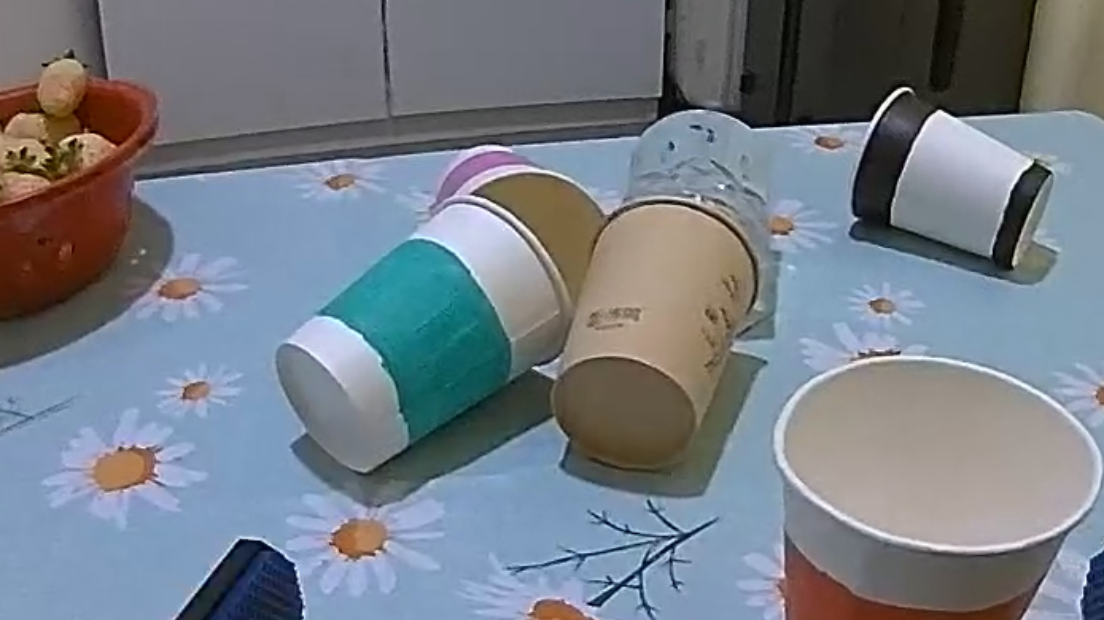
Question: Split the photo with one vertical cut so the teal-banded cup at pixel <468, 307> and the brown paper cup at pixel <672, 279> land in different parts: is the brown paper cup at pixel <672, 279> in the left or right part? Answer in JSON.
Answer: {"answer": "right"}

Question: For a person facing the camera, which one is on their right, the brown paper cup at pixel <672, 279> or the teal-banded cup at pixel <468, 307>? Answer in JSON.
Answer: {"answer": "the teal-banded cup"}

